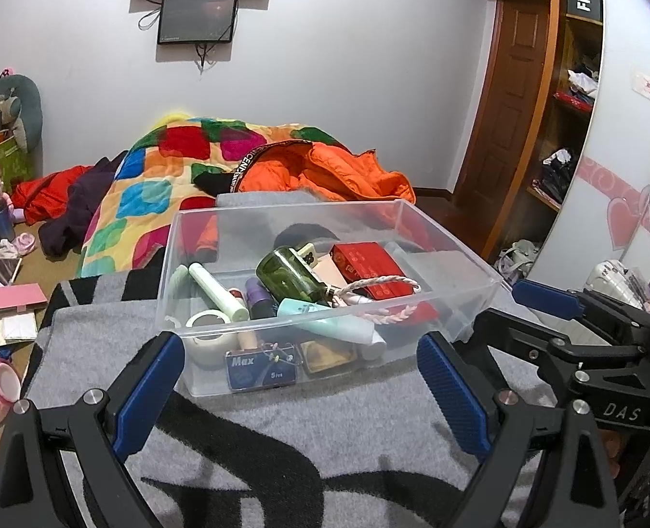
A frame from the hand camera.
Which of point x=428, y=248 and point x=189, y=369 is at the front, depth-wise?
point x=189, y=369
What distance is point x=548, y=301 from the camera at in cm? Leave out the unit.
16.4
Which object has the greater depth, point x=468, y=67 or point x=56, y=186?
point x=468, y=67
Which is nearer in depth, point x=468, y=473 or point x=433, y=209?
point x=468, y=473
